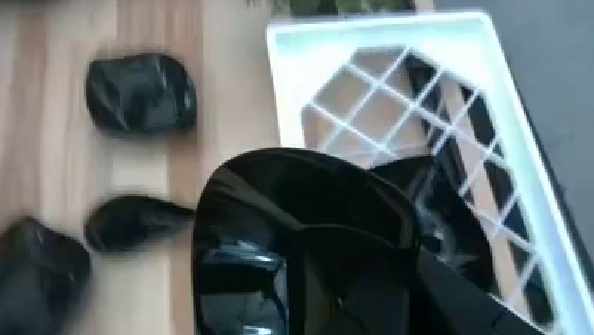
What is the depth separation between the point at [326, 39] and the point at [97, 227], the farther of the two? No need to be exact.
=> Just about 4 inches.
What is the depth separation between the point at [479, 294] and the point at [516, 43], the farther of the two? No need to be exact.
=> Just about 56 inches.
What is the depth separation between the point at [299, 68] and the point at [46, 274], the farther of the two? No need to be exact.
=> Just about 3 inches.
I need the actual distance from the point at [299, 68] to the point at [479, 294], not the on-screen one. No need to be exact.
=> About 9 inches apart.
What depth would a depth sensor at the camera report for the point at [548, 61]? No need to be exact.
=> The camera is 57 inches from the point at [548, 61].
